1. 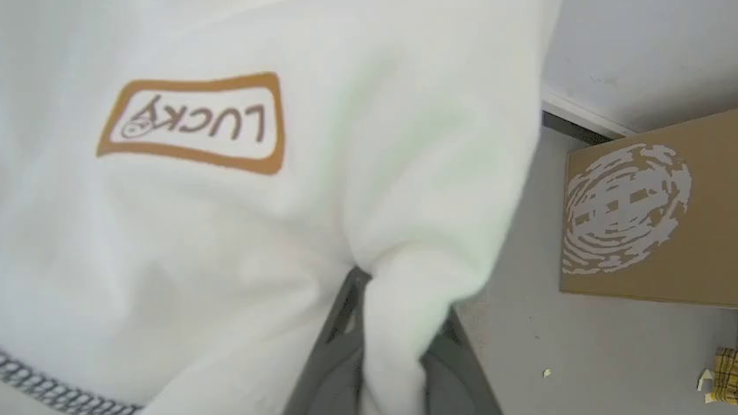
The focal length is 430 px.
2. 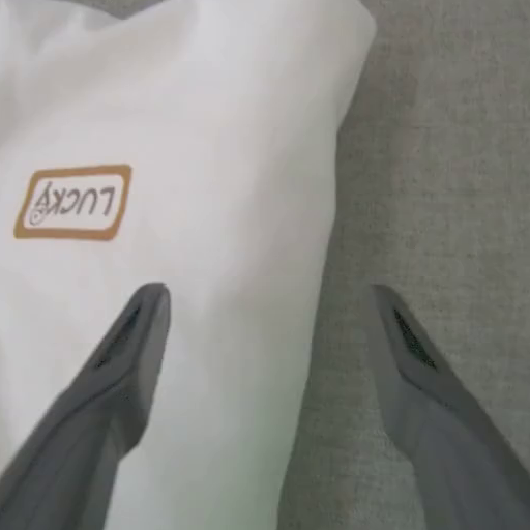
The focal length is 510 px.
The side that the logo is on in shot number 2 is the left.
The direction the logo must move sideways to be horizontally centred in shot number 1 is left.
